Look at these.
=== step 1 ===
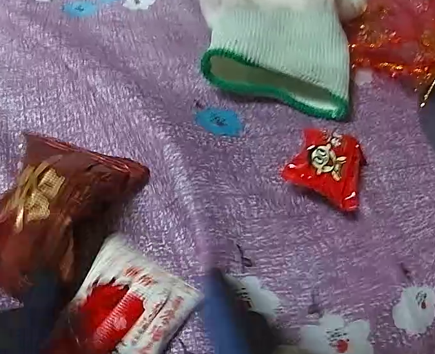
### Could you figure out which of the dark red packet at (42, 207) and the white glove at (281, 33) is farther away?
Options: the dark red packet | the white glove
the white glove

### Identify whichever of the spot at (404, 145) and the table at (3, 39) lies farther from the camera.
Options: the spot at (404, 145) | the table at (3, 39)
the table at (3, 39)

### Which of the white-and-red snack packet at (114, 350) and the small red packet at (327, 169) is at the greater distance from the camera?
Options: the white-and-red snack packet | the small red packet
the small red packet

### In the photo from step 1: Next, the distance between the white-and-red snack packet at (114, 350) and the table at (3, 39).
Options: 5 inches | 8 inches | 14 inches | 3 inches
8 inches

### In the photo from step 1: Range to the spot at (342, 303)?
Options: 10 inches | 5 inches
5 inches

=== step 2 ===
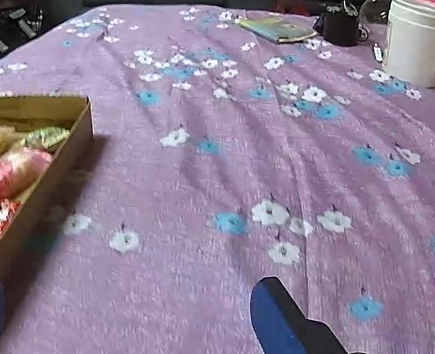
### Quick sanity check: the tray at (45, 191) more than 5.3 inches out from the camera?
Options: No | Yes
Yes

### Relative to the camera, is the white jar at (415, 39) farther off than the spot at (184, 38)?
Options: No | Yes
No

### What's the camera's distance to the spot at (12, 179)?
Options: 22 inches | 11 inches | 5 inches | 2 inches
11 inches

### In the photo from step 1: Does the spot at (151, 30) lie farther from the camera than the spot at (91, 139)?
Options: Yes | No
Yes

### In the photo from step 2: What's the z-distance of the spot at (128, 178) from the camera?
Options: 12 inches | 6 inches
12 inches

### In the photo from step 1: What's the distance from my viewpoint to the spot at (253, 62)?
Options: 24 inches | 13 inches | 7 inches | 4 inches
7 inches

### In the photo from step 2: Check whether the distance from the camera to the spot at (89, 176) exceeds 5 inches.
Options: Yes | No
Yes

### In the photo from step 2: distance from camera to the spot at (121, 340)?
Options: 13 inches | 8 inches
8 inches

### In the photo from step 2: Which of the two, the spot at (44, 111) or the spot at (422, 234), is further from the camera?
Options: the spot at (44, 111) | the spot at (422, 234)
the spot at (44, 111)

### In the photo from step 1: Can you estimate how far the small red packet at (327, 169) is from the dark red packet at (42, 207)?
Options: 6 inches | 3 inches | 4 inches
4 inches

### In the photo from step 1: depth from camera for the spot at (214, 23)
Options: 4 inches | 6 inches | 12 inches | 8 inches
8 inches

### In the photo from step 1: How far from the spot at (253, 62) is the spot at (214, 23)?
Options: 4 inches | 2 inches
2 inches

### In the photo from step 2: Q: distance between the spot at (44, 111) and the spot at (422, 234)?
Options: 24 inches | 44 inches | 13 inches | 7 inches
13 inches

